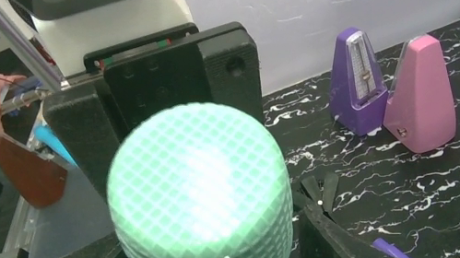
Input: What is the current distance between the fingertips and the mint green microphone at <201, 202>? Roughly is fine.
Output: around 0.08 metres
